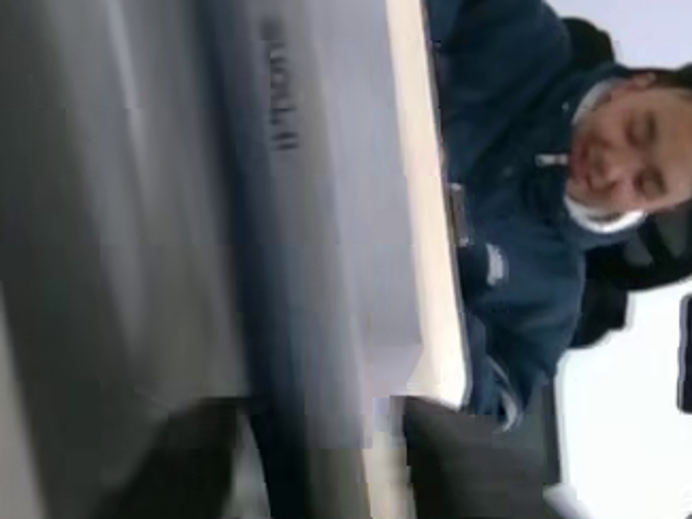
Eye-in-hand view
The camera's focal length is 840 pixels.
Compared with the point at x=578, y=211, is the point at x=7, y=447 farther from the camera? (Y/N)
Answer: N
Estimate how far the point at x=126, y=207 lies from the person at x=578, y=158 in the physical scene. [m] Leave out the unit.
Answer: 1.018
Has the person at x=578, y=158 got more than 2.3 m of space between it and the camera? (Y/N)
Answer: N
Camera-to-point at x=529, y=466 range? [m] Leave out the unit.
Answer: 0.084
